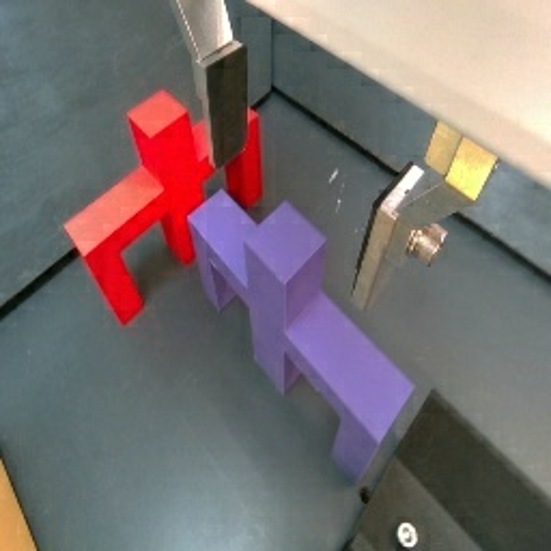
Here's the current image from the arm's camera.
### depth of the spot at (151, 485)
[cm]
21.3 centimetres.

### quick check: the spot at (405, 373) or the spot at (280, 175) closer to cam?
The spot at (405, 373).

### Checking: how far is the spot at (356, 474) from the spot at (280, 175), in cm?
22.2 centimetres.

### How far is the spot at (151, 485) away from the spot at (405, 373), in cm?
18.2 centimetres.

